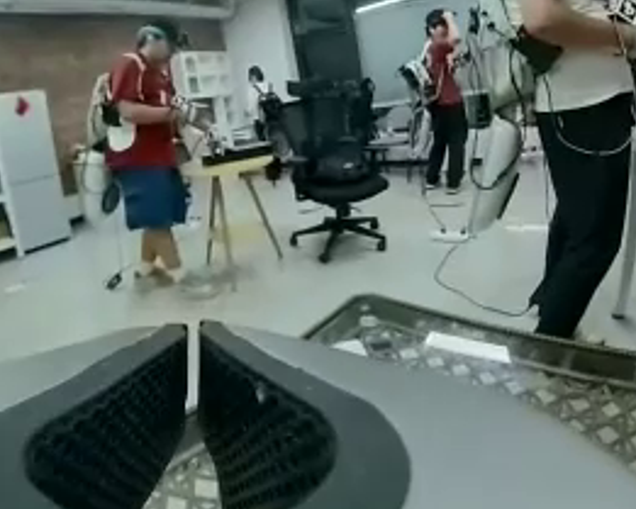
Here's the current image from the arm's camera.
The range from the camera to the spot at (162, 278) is 7.4 ft.
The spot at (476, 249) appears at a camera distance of 7.9 ft.
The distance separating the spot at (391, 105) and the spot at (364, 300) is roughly 14.0 ft.
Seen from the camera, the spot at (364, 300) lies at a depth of 2.4 ft.
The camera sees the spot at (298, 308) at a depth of 6.6 ft.
